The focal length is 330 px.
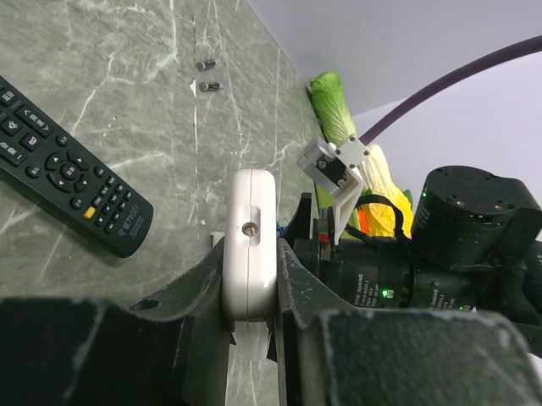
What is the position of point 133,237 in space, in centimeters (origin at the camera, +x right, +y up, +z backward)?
(-9.5, -2.2, -22.9)

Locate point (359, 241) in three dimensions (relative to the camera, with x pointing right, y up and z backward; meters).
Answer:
(0.075, -0.030, -0.276)

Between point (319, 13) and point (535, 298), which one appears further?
point (319, 13)

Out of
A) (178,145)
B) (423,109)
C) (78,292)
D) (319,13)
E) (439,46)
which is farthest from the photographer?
(423,109)

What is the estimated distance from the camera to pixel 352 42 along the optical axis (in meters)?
0.746

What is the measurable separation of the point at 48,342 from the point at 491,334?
44 millimetres

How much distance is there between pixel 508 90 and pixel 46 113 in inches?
37.99

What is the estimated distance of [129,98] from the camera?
0.293 m

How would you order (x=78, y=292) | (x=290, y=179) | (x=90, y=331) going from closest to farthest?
(x=90, y=331) → (x=78, y=292) → (x=290, y=179)

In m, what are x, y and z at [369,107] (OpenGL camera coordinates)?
(0.292, 0.285, -0.967)

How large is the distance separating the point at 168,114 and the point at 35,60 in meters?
0.124

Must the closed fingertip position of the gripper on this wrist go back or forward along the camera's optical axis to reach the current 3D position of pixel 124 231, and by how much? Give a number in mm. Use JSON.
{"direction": "forward", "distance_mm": 75}

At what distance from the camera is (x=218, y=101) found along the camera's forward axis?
0.431 meters

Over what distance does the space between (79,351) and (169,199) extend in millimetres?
286

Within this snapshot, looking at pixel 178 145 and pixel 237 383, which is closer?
pixel 237 383

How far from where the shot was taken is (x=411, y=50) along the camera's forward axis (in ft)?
2.544

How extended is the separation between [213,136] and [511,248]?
311mm

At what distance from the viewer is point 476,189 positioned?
216 mm

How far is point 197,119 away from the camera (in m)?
0.378

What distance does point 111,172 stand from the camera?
0.229 m

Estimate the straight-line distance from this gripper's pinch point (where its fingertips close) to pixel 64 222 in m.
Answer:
0.135

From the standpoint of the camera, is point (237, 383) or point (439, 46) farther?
point (439, 46)

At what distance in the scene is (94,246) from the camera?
0.230 metres

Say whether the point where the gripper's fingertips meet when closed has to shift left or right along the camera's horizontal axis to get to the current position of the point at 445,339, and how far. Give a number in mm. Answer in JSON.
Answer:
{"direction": "right", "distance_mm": 24}

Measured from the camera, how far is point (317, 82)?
79.1 centimetres

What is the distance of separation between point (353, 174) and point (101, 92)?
210 millimetres

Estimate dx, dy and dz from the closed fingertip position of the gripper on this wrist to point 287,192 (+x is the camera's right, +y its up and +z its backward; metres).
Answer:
(0.035, 0.039, -0.407)
